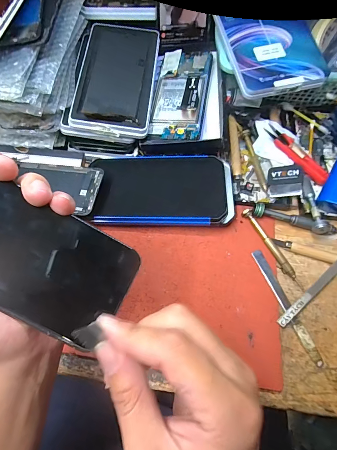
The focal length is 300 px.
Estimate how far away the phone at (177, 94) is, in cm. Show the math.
Edges: (190, 52), (173, 140)
Actual size across the view ≈ 12.0 cm
Size in pixels = √((190 − 173)² + (140 − 52)²) = 90 px
Depth = focal length × actual size ÷ size in pixels = 300 × 12.0 ÷ 90 = 40.0 cm
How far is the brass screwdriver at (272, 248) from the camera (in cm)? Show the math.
Edges: (245, 209), (302, 290)
Actual size across the view ≈ 11.5 cm
Size in pixels = √((302 − 245)² + (290 − 209)²) = 99 px
Depth = focal length × actual size ÷ size in pixels = 300 × 11.5 ÷ 99 = 34.8 cm
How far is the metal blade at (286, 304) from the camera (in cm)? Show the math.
Edges: (255, 251), (321, 367)
Actual size across the view ≈ 14.6 cm
Size in pixels = √((321 − 255)² + (367 − 251)²) = 133 px
Depth = focal length × actual size ÷ size in pixels = 300 × 14.6 ÷ 133 = 32.9 cm
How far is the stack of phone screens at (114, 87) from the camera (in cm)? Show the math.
Edges: (124, 26), (107, 130)
Actual size across the view ≈ 14.4 cm
Size in pixels = √((124 − 107)² + (130 − 26)²) = 105 px
Depth = focal length × actual size ÷ size in pixels = 300 × 14.4 ÷ 105 = 41.1 cm
